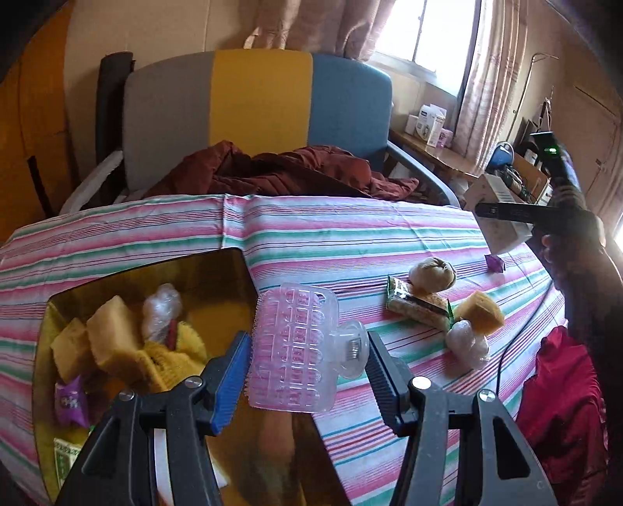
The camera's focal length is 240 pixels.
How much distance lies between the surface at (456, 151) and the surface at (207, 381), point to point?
175.8 cm.
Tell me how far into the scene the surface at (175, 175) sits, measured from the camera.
47.3 cm.
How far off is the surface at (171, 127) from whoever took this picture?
67.0 cm.
